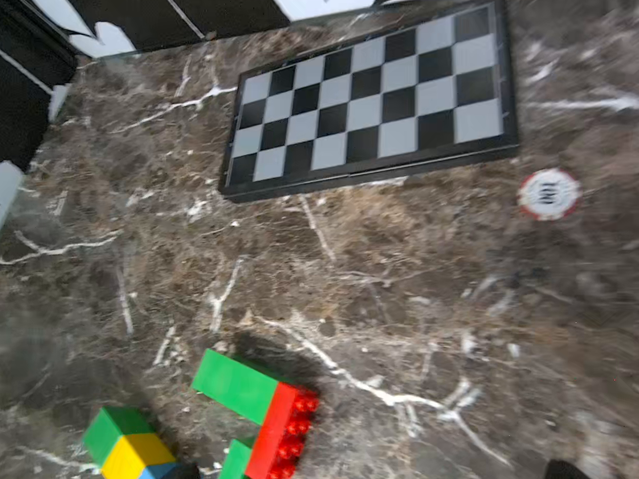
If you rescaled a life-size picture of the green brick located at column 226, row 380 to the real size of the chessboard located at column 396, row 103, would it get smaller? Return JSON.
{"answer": "no"}

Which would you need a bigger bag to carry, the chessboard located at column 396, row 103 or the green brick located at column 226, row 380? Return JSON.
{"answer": "the chessboard"}

